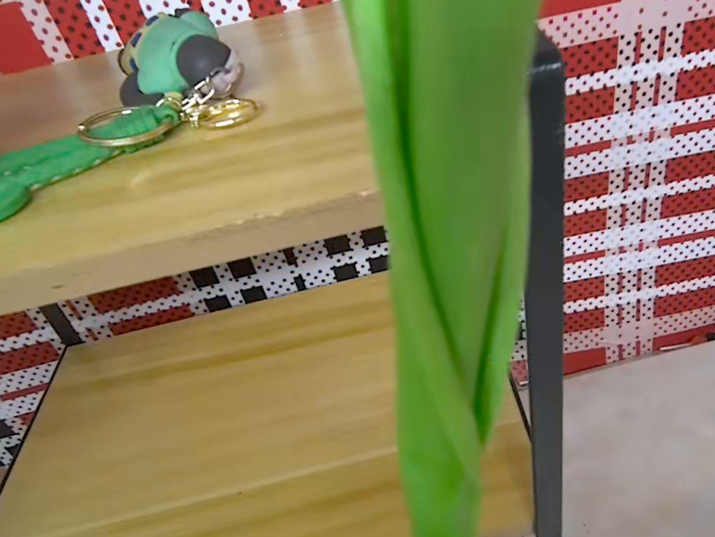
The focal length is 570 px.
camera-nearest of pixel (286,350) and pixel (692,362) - pixel (286,350)
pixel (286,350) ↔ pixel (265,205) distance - 224 mm
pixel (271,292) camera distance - 506 mm
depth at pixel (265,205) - 162 mm
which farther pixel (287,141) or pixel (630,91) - pixel (630,91)
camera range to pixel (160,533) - 298 mm
